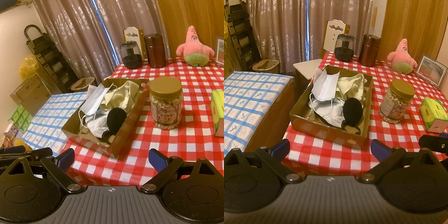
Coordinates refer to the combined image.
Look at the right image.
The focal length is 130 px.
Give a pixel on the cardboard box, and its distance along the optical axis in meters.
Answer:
(327,131), 0.332 meters

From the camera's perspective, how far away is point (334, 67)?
0.560 m

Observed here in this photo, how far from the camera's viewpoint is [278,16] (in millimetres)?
1311

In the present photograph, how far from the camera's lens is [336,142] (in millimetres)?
351

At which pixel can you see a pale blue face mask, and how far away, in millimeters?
(325, 86), 455 millimeters

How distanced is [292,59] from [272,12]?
84.3 centimetres

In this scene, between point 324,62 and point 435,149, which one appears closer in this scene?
point 435,149

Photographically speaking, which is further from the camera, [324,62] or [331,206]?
[324,62]

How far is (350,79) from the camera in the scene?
1.602ft

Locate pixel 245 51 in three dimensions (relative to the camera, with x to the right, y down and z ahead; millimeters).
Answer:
(-1450, -969, 1503)

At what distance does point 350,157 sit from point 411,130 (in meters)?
0.266

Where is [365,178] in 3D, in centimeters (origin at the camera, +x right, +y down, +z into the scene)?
(1.5, 3.4, 5.7)

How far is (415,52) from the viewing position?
74.7 cm

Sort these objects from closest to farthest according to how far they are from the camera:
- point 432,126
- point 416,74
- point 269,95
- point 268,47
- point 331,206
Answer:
point 331,206
point 432,126
point 416,74
point 269,95
point 268,47

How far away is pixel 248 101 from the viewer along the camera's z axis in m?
0.805

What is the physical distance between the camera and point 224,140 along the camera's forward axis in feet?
1.836

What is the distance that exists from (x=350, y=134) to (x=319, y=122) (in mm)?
128

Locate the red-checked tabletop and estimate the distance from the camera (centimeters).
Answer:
(394, 138), 39.4 centimeters

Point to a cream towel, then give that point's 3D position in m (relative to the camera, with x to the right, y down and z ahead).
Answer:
(351, 86), at (0.050, -0.082, 0.404)

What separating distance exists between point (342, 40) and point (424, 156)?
754 millimetres

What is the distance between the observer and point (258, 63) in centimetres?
171.3
